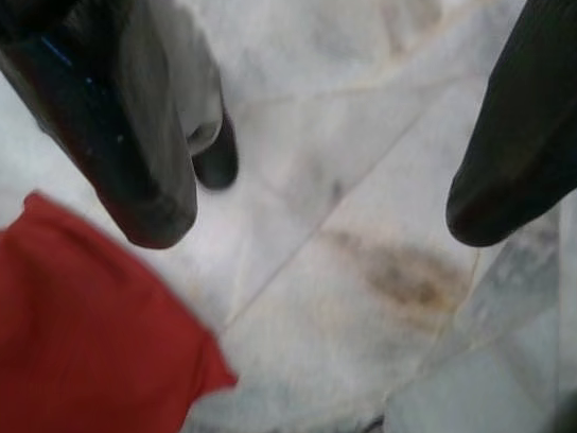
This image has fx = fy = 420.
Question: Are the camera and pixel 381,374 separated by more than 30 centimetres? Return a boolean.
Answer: true

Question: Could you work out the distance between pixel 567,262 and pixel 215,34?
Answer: approx 65.7 centimetres

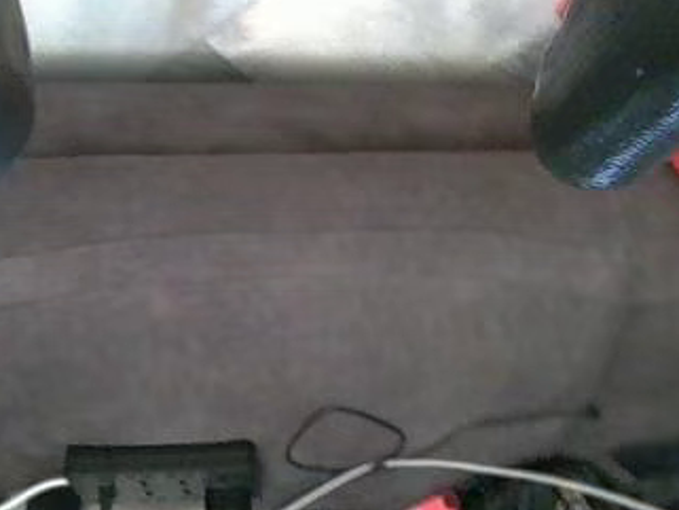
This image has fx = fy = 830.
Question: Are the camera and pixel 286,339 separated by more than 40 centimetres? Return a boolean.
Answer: true

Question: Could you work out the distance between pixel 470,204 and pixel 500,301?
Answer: approx 10.0 centimetres

